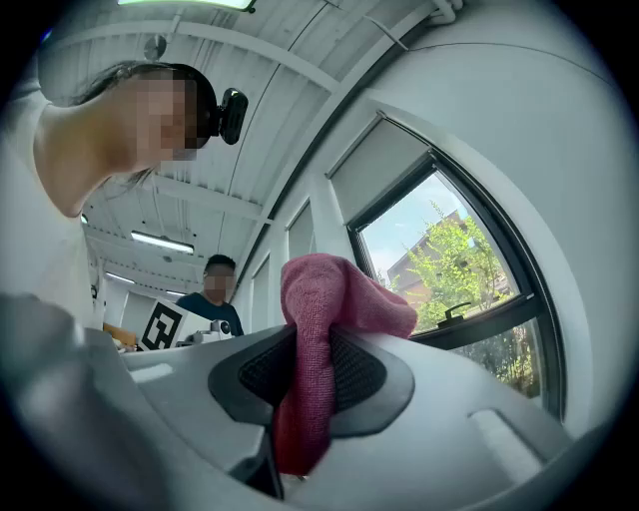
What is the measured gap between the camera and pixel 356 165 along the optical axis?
43.66 inches

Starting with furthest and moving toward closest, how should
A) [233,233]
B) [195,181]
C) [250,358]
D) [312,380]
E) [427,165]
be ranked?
[233,233]
[195,181]
[427,165]
[312,380]
[250,358]

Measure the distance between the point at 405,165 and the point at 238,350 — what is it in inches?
40.63

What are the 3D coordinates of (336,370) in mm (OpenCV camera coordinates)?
(12, 81, 88)

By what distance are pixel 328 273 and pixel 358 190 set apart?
1078mm

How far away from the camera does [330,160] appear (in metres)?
1.292

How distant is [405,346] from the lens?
6.3cm

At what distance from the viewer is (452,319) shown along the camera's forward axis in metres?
0.503

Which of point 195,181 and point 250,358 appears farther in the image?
point 195,181

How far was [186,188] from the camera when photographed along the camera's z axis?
1.453 meters

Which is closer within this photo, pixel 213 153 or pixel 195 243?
pixel 213 153

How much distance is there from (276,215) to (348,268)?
6.790ft

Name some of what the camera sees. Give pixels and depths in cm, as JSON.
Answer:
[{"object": "cloth", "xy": [322, 298], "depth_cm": 10.5}]

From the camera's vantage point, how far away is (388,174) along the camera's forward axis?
2.736 ft

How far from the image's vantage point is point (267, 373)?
0.224 ft

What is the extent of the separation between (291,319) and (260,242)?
2604mm

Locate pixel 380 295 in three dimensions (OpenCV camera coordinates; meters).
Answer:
(0.049, 0.034, 0.113)

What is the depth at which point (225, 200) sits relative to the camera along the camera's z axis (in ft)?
5.695
